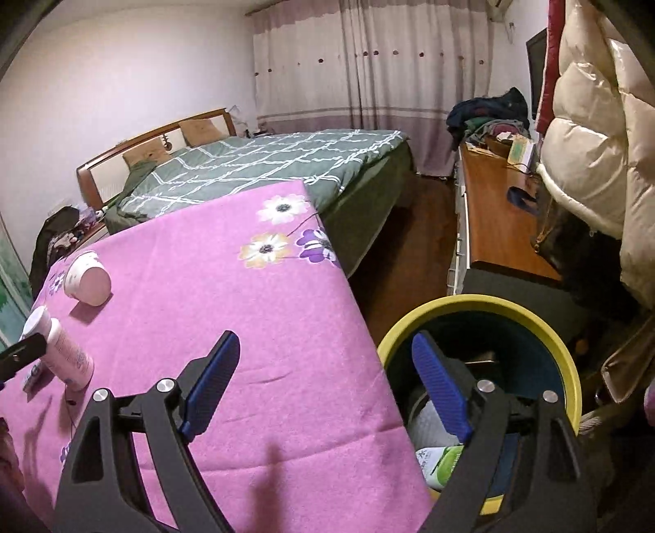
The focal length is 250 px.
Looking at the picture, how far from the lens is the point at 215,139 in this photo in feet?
7.428

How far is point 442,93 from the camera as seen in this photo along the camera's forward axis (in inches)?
76.18

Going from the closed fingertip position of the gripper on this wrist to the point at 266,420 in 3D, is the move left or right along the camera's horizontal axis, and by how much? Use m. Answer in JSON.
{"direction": "left", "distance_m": 0.038}

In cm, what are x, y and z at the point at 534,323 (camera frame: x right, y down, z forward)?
(23.9, 6.2, 20.8)

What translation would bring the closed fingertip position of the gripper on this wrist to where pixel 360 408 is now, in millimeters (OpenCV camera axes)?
(21, 50, 8)

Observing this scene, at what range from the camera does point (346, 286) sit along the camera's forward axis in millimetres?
232

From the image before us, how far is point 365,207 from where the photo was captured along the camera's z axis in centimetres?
109.9

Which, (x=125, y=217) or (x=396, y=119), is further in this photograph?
(x=396, y=119)

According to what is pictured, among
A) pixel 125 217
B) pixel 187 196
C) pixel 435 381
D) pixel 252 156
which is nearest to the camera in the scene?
pixel 435 381

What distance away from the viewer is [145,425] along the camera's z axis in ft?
0.157

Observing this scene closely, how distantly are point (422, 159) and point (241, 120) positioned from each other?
2318 millimetres

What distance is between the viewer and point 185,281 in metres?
0.253

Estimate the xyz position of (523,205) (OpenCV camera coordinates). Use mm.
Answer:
(708, -224, 670)

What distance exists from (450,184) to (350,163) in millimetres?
1885

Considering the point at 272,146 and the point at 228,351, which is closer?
the point at 228,351

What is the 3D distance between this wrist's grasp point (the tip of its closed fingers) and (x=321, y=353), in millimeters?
51

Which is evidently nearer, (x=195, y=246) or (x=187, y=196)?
(x=195, y=246)

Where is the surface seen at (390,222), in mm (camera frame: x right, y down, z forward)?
(500, -352, 1871)

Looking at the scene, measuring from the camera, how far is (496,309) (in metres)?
0.241

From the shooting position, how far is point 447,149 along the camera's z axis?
2249 mm

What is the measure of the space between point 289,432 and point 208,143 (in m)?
2.775

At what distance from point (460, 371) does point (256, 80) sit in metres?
3.794

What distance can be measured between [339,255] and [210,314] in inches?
29.31

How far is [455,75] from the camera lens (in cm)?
175.3

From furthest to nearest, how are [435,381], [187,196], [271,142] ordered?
1. [271,142]
2. [187,196]
3. [435,381]

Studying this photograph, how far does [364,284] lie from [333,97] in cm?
238.7

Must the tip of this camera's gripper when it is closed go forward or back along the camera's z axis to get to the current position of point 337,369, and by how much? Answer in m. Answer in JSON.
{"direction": "forward", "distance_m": 0.033}
